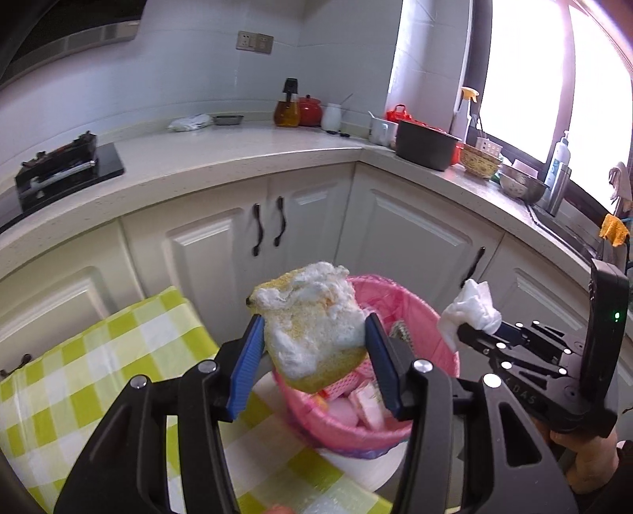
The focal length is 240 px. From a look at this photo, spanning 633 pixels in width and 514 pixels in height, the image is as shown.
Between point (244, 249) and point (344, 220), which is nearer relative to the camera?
point (244, 249)

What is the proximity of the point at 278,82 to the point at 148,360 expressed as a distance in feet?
3.741

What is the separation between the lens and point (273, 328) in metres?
0.115

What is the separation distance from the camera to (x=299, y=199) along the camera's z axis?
57.8 cm

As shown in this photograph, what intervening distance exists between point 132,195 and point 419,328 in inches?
18.19

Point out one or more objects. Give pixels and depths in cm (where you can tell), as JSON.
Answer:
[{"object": "green-and-white checked cloth", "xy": [79, 367]}, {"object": "pink-lined trash bin", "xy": [419, 312], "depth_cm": 34.4}]

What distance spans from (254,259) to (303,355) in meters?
0.476

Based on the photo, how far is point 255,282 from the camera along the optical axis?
608mm

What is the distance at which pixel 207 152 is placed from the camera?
388mm

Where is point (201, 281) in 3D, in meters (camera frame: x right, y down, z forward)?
(-0.235, 0.043, 0.467)

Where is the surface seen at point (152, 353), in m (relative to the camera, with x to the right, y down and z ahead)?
(-0.235, 0.134, 0.276)

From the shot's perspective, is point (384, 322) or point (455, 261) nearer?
point (384, 322)

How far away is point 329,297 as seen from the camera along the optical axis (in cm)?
12.5

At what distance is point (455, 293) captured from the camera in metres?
0.591

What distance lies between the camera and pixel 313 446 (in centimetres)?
23.1

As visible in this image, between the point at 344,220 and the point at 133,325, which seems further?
the point at 344,220

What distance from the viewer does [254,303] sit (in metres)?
0.126

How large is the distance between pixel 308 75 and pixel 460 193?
2.793ft
